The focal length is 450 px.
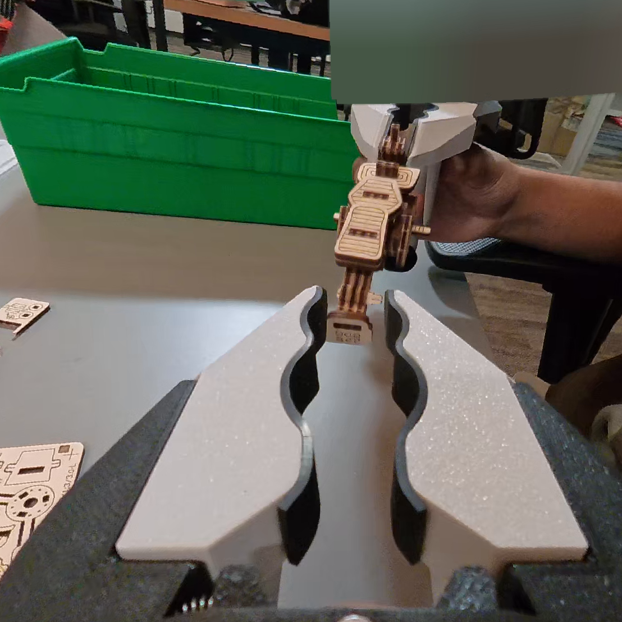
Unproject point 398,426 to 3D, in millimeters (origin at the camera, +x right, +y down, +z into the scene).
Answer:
(51, 66, 247)

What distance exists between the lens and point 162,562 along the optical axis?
63 millimetres

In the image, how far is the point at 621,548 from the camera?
0.187ft

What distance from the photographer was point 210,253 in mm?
387

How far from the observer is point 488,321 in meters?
1.664

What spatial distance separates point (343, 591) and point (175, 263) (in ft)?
0.887

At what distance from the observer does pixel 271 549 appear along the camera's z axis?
0.068 m

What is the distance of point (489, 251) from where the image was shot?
382 mm

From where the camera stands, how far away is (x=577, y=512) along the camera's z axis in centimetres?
6.3

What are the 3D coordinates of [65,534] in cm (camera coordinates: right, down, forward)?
(-3.5, 3.3, 6.8)

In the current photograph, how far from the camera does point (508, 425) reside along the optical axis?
3.12 inches

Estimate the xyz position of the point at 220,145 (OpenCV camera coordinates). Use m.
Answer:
(-0.070, -0.135, 0.393)

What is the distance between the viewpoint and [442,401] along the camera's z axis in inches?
3.42
